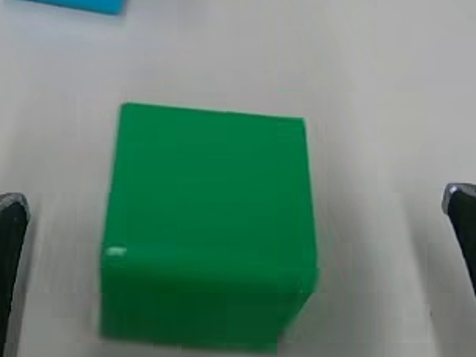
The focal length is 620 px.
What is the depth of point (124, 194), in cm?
8.1
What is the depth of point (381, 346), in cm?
10.1
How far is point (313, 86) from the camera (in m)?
0.14
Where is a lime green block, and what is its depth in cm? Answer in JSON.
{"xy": [210, 230], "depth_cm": 8.0}
